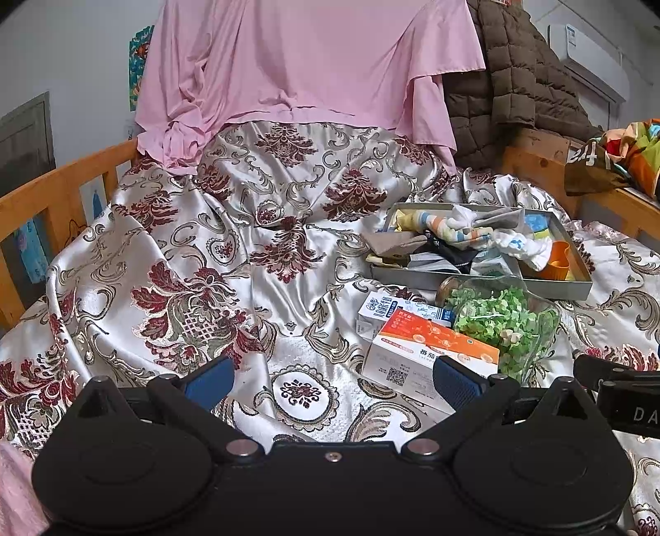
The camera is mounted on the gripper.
Operator: distance from camera to the spot at (293, 431) (metres)?
Robot: 0.220 metres
Operator: What distance separates the spot at (399, 318) from the camera (metres)?
Robot: 0.317 metres
Operator: Tell me which of the spot at (287, 209) and the spot at (424, 340) is more distant from the lens.
Robot: the spot at (287, 209)
Operator: Checking: how far is the spot at (372, 427) from my camera right now (metres)?
Robot: 0.227 metres
Operator: Quick one: the spot at (179, 239) or the spot at (544, 316), which is farther out from the camera?
Robot: the spot at (179, 239)
Operator: How far is the spot at (424, 340) from the spot at (372, 427) (metres)?
Robot: 0.102 metres
Operator: how far is the spot at (399, 318) from the spot at (287, 209) in real life
Give it in metres.
Robot: 0.379 metres
